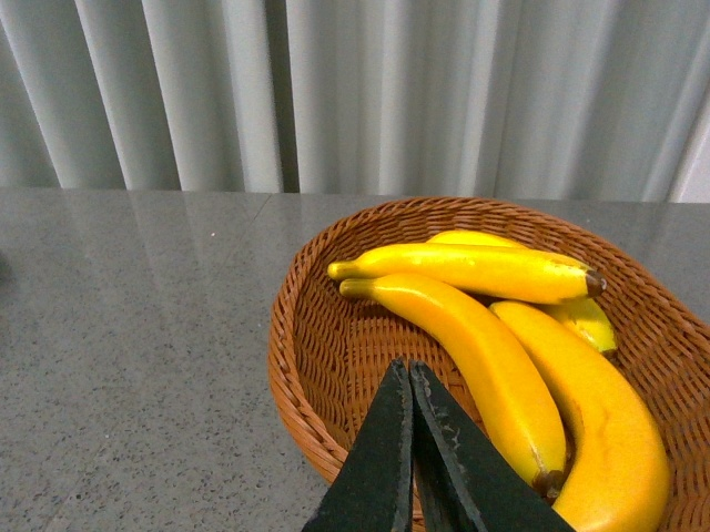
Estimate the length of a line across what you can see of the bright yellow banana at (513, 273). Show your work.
Physical span ≈ 17.9 cm
Opposite edges: (360, 256), (604, 284)
Span in the image = √((604 - 360)² + (284 - 256)²) = 246 px
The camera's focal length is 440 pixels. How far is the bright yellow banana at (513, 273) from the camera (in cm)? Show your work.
Distance from the camera = focal length · physical span / span in the image = 440 · 17.9 / 246 = 32.0 cm
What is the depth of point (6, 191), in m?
0.65
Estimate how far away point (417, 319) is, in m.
0.33
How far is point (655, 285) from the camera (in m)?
0.30
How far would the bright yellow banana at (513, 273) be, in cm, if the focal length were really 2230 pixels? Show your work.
Distance from the camera = focal length · physical span / span in the image = 2230 · 17.9 / 246 = 162.3 cm
